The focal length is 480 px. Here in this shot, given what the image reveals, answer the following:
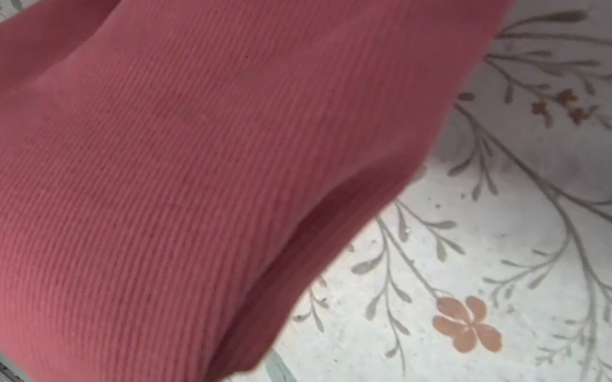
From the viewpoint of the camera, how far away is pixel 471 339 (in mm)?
174

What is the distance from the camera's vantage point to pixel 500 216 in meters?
0.165

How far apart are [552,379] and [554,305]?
2.1 centimetres

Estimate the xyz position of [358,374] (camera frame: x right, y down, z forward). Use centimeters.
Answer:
(1.6, 6.3, 19.1)

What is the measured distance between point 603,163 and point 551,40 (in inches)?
1.31

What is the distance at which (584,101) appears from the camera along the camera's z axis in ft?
0.503

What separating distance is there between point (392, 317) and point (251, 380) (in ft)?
0.225

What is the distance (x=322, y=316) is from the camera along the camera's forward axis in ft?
0.633

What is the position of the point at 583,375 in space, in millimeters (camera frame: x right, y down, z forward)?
(72, 48, 165)

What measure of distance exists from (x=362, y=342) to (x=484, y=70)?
0.308ft

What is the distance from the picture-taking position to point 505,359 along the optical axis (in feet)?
0.562

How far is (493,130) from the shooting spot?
162mm

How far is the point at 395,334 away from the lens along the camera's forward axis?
18.3 cm

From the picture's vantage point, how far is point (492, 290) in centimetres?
17.0

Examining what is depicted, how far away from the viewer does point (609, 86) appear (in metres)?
0.151

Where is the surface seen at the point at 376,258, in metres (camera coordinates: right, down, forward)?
(0.021, 0.022, 0.181)

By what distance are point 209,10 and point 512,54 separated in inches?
3.56
